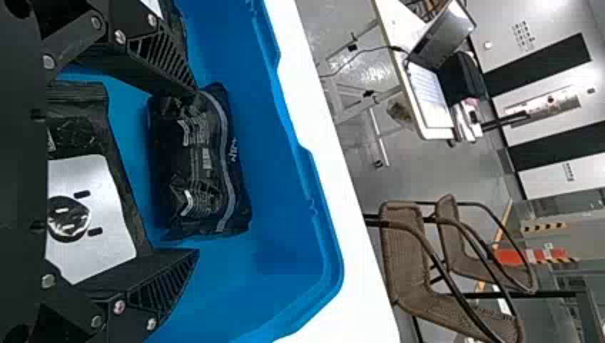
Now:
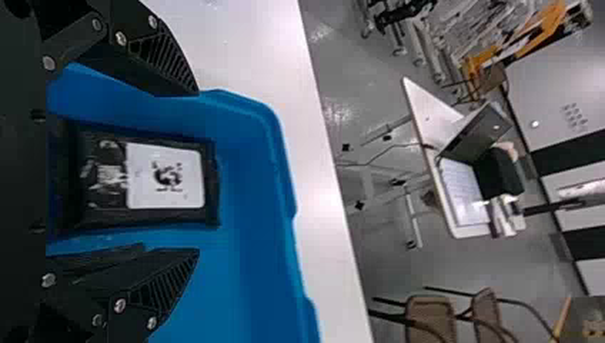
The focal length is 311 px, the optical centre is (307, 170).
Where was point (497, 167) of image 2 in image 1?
[461, 70]
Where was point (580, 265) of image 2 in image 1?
[520, 175]
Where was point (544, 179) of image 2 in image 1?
[494, 99]
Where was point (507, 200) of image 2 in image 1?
[467, 109]
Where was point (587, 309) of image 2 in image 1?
[524, 211]
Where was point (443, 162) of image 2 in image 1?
[410, 65]
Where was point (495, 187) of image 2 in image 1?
[459, 92]
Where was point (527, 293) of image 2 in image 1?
[478, 202]
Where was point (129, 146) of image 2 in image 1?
out of view
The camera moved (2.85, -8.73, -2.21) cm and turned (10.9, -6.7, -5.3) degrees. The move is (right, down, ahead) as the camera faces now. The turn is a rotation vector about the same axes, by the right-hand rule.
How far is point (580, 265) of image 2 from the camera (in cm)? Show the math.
In image 1: (520, 175)
Lens distortion: small
Without the rotation = (520, 175) rotated by (-10.9, 6.7, 5.3) degrees = (581, 263)
Shift in y = 263 - 265 = -2 px, too small to triangulate
Depth by eye ≈ 776.6 cm
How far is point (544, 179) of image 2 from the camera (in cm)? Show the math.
In image 1: (494, 99)
Lens distortion: small
Without the rotation = (494, 99) rotated by (-10.9, 6.7, 5.3) degrees = (546, 176)
Shift in y = 176 - 179 = -3 px, too small to triangulate
Depth by eye ≈ 838.5 cm
